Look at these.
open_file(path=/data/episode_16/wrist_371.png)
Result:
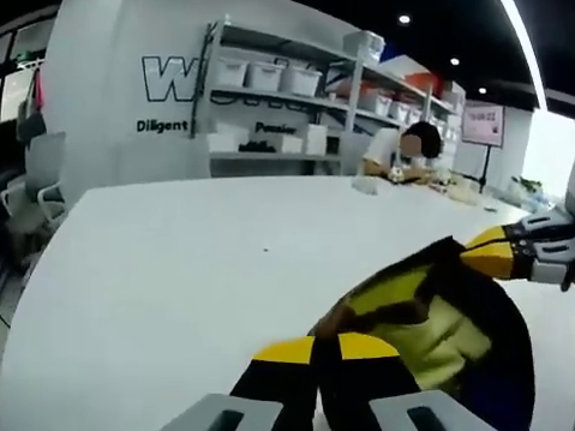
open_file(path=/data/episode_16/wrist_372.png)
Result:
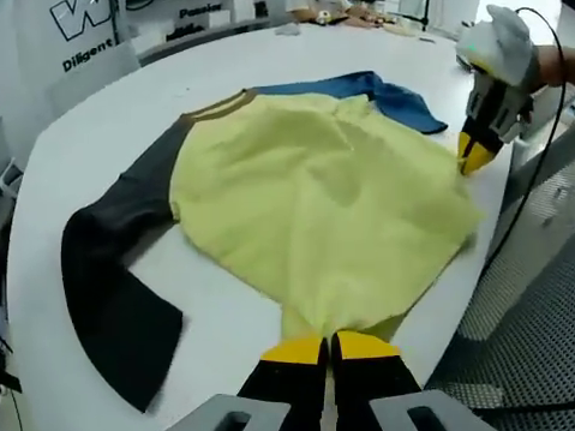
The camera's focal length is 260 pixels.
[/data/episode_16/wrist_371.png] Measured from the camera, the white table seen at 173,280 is 1.2 feet away.
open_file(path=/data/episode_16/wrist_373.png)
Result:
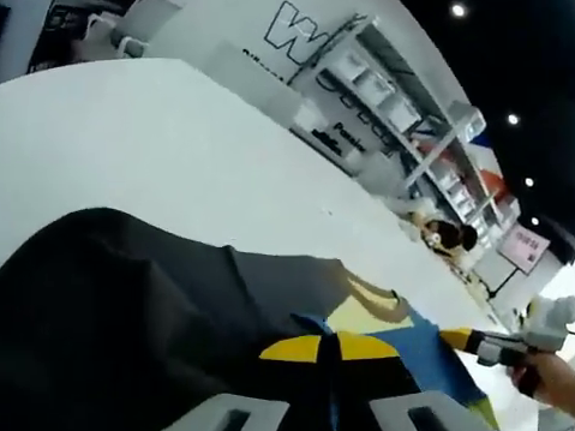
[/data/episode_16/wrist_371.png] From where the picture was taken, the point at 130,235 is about 1.5 feet away.
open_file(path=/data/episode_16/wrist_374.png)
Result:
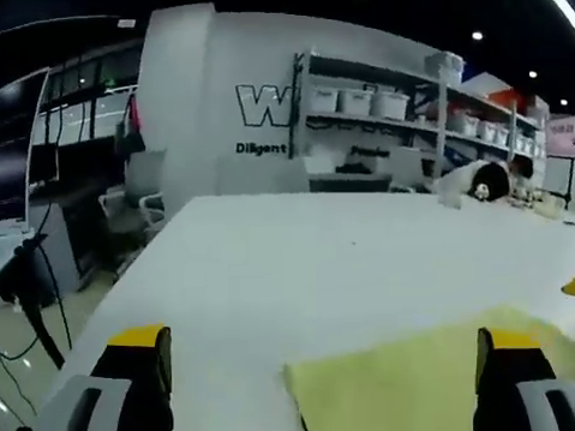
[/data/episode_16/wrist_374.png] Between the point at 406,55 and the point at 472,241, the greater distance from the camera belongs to the point at 406,55.
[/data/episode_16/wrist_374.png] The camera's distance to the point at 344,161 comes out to 8.3 feet.
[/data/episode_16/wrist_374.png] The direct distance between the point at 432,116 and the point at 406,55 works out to 3.1 feet.
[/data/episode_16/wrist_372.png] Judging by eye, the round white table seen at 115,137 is 1.2 feet from the camera.
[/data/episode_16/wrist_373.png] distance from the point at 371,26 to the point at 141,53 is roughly 5.9 feet
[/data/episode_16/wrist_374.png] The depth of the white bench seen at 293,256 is 1.6 feet.
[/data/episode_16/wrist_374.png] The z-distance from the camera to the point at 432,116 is 8.3 feet.
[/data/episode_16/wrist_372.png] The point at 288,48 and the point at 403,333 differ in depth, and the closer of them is the point at 403,333.
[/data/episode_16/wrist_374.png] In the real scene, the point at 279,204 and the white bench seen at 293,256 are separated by 1.4 feet, point to point.
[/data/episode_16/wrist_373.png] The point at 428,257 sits 2.9 feet from the camera.
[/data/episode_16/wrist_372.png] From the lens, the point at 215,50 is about 2.4 feet away.
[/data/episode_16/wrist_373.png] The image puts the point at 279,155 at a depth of 1.7 feet.
